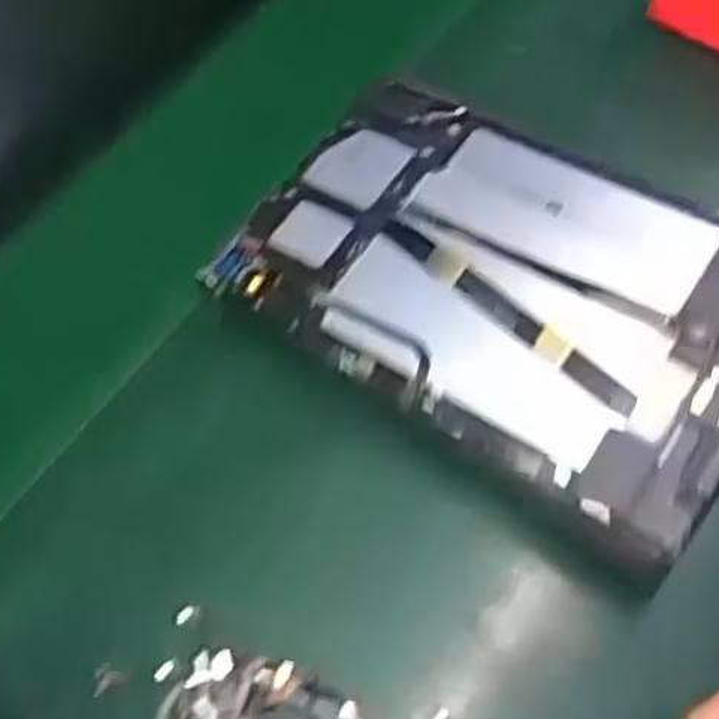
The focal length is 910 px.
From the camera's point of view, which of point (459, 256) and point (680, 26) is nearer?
point (459, 256)

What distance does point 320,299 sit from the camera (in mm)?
422

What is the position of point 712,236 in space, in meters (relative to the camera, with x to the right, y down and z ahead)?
(0.160, -0.056, 0.404)

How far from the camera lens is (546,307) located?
399mm

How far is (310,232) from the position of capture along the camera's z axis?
439 millimetres

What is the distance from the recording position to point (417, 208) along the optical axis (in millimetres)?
436

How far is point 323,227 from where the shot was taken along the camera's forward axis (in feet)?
1.444

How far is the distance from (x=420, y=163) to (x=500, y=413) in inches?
5.60

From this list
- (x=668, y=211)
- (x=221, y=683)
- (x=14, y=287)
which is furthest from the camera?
(x=14, y=287)

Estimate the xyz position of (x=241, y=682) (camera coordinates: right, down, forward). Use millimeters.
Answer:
(-47, 129, 371)

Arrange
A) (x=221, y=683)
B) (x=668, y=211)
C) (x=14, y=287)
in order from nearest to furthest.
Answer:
(x=221, y=683) < (x=668, y=211) < (x=14, y=287)

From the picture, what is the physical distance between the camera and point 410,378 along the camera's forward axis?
39.3cm

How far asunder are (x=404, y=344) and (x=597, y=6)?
313mm

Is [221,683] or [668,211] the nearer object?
[221,683]

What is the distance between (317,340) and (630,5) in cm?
33.7

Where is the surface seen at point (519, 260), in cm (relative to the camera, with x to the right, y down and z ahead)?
(7.3, -4.5, 41.2)

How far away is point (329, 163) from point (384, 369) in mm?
124

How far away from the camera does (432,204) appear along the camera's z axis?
1.427 ft

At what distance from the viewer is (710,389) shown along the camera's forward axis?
0.364 m

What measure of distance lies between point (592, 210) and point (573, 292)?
0.159 feet

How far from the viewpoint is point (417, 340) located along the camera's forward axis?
1.317 ft

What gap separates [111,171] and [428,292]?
210 mm

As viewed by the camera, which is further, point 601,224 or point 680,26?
point 680,26
